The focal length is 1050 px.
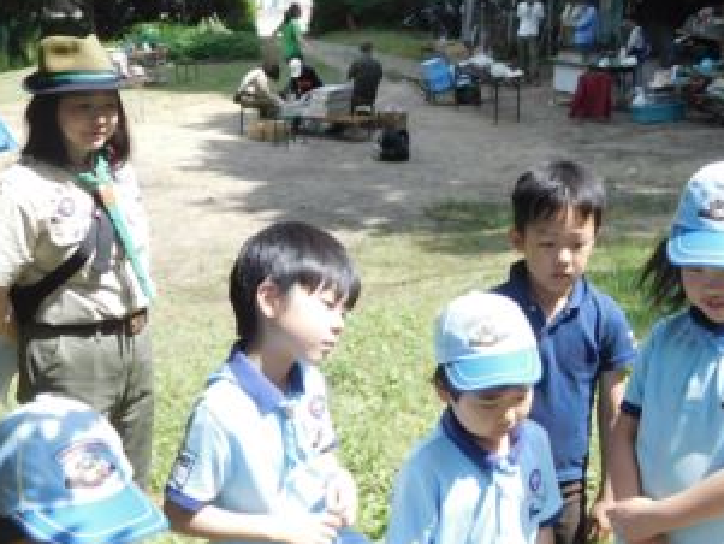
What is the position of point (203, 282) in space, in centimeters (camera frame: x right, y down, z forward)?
(-161, 12, 1056)

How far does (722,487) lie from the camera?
256 cm

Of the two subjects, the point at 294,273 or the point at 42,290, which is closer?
the point at 294,273

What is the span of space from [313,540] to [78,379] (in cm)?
134

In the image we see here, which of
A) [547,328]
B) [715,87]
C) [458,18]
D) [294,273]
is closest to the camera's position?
[294,273]

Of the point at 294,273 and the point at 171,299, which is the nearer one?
the point at 294,273

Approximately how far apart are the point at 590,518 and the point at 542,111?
18.4m

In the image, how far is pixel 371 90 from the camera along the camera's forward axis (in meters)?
18.3

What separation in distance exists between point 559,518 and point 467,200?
10.9 metres

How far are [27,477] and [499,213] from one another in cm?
1165

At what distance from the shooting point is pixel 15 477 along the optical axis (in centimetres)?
166

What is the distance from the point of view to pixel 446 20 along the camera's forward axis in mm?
36589

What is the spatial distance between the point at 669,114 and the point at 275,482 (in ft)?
58.3

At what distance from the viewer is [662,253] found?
117 inches

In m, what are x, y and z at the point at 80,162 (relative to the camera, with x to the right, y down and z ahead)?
(-0.93, -0.36, 3.47)

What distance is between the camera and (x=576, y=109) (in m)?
20.0

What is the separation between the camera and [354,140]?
60.5ft

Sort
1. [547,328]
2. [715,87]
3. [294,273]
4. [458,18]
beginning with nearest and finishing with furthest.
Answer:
[294,273] → [547,328] → [715,87] → [458,18]

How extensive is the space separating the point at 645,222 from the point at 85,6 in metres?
30.9

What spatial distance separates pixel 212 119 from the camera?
21531mm

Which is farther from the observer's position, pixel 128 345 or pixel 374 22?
pixel 374 22

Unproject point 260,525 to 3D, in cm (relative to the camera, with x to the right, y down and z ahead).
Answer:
(-24, 61, 245)

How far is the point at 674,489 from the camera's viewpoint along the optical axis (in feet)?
8.93
